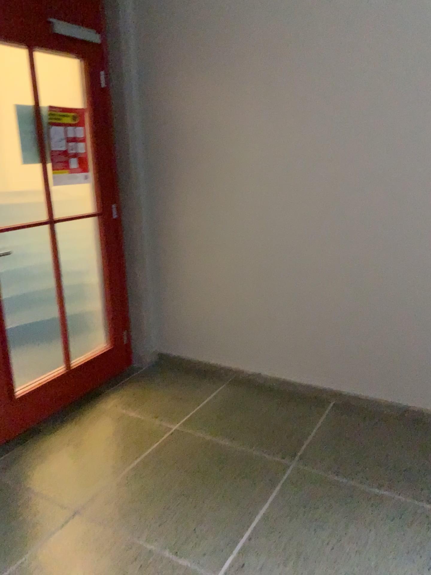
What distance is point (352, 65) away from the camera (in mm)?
2381

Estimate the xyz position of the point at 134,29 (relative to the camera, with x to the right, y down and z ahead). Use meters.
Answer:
(-0.49, -1.55, 2.94)

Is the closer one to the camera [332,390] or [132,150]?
[332,390]

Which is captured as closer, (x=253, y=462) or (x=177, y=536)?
(x=177, y=536)

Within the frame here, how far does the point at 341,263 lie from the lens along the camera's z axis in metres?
2.66

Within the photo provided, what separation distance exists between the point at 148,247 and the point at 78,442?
139 centimetres

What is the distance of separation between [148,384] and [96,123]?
1660mm

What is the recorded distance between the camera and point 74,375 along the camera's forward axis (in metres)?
2.89

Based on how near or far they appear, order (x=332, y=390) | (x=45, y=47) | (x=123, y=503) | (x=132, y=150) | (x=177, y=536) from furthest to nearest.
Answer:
(x=132, y=150) > (x=332, y=390) > (x=45, y=47) > (x=123, y=503) > (x=177, y=536)

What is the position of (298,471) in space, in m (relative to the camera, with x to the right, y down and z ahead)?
(0.38, 0.87, 2.18)

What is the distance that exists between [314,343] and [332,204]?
834mm

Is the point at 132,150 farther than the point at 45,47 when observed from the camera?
Yes

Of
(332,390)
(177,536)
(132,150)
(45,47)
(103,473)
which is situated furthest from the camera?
(132,150)

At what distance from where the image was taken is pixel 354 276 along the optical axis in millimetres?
2637

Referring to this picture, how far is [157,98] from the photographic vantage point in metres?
3.01

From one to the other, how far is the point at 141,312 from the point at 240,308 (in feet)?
2.45

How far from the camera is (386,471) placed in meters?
2.18

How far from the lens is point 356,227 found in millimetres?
2566

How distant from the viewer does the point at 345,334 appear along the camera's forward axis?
9.02 feet

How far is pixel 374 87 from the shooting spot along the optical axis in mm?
2354

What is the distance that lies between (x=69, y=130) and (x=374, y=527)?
2.44m

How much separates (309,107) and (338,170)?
37 centimetres

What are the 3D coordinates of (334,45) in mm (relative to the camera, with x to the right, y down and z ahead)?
(602, -1185, 2400)
